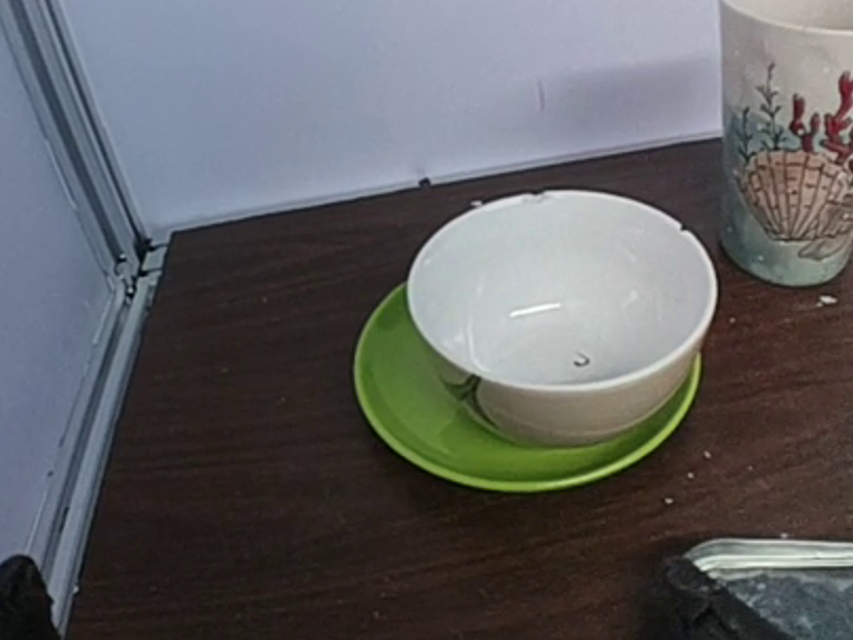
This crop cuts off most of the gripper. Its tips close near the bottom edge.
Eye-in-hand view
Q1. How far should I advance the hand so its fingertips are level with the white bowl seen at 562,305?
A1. 20.4 cm

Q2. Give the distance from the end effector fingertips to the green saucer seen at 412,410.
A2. 19.8 cm

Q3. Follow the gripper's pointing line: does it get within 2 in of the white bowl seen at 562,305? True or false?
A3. False

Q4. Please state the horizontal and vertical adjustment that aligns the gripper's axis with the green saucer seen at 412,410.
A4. 2.8 cm right / 9.6 cm down

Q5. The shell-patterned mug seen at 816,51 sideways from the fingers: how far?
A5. 19.3 cm right

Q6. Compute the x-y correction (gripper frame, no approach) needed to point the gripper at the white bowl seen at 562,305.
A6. 9.6 cm right / 6.4 cm down

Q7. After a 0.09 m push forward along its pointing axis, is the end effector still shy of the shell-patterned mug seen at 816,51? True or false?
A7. True

